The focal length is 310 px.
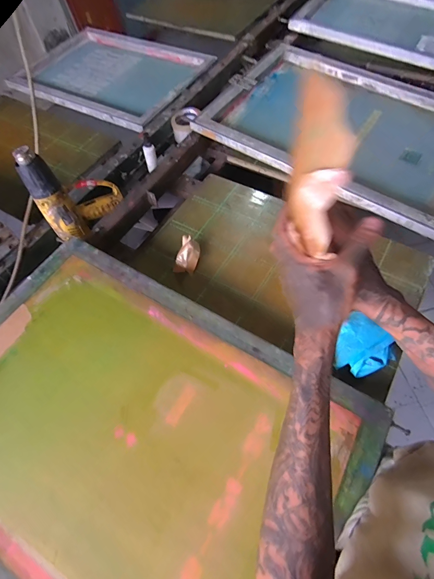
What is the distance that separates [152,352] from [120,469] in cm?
19.4

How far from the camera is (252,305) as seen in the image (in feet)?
2.208

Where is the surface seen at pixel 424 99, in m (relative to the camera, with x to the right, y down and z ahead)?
(0.590, -0.539, 0.935)

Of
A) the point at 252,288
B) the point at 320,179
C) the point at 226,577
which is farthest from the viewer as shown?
the point at 252,288

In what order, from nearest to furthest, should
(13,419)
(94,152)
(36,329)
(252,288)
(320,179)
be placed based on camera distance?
(320,179) → (13,419) → (36,329) → (252,288) → (94,152)

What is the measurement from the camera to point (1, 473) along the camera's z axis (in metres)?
0.451

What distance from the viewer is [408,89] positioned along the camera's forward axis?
0.952 m

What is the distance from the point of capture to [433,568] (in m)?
0.244

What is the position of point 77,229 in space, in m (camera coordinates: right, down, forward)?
(-0.325, -0.139, 0.719)

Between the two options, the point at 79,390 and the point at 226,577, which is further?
the point at 79,390

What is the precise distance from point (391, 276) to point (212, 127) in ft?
1.956

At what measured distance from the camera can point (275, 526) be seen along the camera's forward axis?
10.80 inches

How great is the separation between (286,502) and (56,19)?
114.54 inches

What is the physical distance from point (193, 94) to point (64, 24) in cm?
192.4

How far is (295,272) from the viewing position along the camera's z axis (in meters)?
0.344

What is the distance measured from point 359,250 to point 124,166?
29.58 inches

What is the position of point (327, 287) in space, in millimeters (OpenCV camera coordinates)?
(112, -1, 321)

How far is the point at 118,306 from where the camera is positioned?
0.614 m

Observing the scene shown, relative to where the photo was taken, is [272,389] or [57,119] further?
[57,119]

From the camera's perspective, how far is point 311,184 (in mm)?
281

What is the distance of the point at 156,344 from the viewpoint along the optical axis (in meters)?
0.580

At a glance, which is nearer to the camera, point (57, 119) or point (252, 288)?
point (252, 288)

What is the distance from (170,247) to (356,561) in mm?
622
